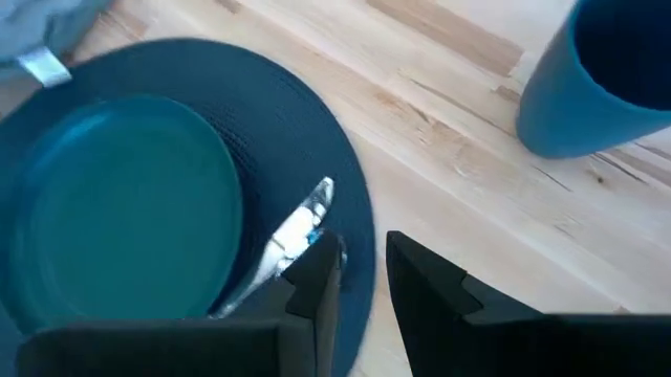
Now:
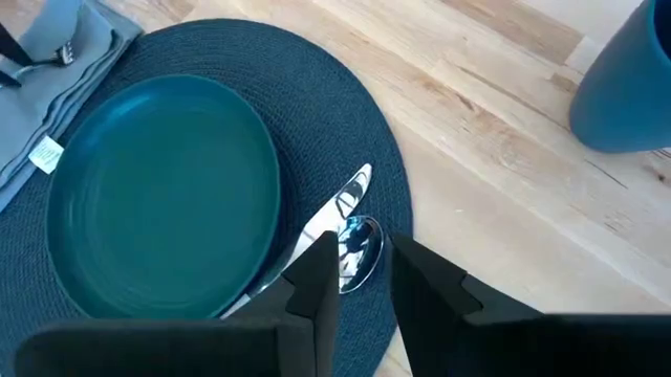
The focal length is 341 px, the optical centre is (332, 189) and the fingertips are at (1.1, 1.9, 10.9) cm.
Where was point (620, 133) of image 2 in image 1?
[559, 140]
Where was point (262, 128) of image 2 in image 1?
[222, 146]
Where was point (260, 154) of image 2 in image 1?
[221, 172]
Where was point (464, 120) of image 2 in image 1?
[421, 132]
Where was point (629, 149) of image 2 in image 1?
[571, 154]
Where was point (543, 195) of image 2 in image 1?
[497, 201]
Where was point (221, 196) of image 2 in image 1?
[182, 214]
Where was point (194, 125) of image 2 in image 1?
[153, 145]
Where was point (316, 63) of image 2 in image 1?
[278, 82]
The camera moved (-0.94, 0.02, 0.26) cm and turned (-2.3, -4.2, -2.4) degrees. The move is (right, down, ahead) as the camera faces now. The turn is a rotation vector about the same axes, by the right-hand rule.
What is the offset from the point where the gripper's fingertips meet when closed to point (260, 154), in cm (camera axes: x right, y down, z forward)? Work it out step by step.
In image 1: (221, 172)
Lens distortion: small, but there's too little parallax to triangulate reliably
Estimated depth ≈ 26.9 cm
Right of the camera = (x - centre x) * depth / focal length = (260 - 332) * 26.9 / 341 = -5.7 cm
Down from the camera = (y - centre y) * depth / focal length = (154 - 189) * 26.9 / 341 = -2.8 cm
Offset = (right, down, depth) - fingertips = (-5.7, -2.8, 26.9) - (1.1, 1.9, 10.9) = (-6.8, -4.7, 16.0) cm
Would closing now pinch that exact spot? no
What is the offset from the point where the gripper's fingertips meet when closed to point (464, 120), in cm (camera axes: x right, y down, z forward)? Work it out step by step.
In image 1: (421, 132)
Lens distortion: small, but there's too little parallax to triangulate reliably
Estimated depth ≈ 25.4 cm
Right of the camera = (x - centre x) * depth / focal length = (464 - 332) * 25.4 / 341 = 9.8 cm
Down from the camera = (y - centre y) * depth / focal length = (120 - 189) * 25.4 / 341 = -5.1 cm
Offset = (right, down, depth) - fingertips = (9.8, -5.1, 25.4) - (1.1, 1.9, 10.9) = (8.7, -7.0, 14.5) cm
Would closing now pinch that exact spot? no
